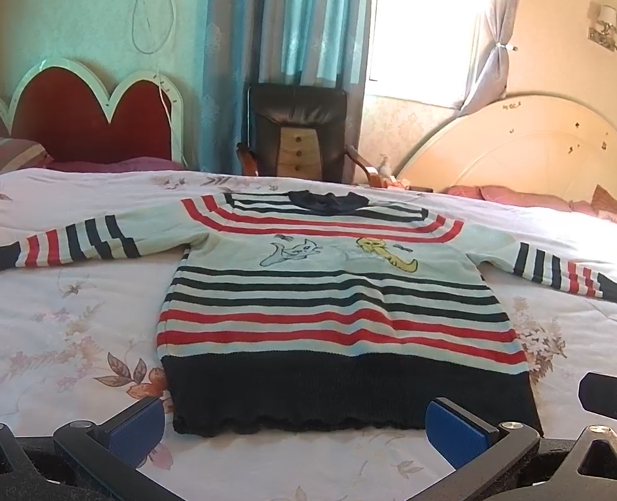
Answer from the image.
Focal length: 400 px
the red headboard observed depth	175.4 centimetres.
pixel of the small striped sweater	(x=334, y=309)
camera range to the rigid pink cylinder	Not visible.
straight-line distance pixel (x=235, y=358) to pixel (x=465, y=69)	203.4 centimetres.
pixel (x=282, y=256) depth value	56.0 centimetres.
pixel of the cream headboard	(x=526, y=150)
